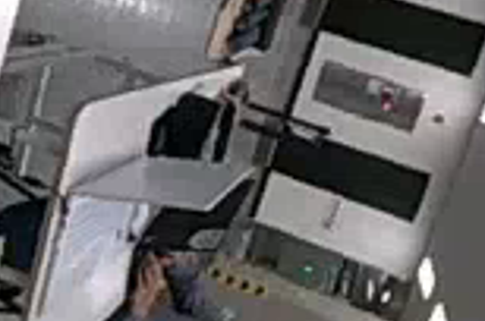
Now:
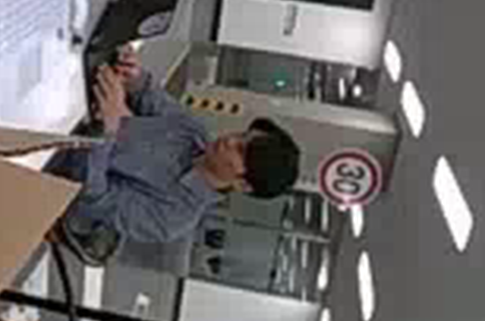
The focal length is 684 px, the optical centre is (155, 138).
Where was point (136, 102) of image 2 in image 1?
[179, 298]
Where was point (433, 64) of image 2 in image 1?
[466, 293]
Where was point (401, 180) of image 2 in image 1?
out of view
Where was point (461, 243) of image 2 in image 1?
out of view
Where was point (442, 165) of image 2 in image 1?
out of view
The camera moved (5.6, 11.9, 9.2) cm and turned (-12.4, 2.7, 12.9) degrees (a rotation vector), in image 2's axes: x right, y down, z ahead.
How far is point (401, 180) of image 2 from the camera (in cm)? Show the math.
Same point in image 1: out of view, so can't triangulate
Depth by eye ≈ 734.2 cm
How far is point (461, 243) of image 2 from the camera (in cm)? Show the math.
Same point in image 1: out of view, so can't triangulate
Depth by eye ≈ 509.3 cm
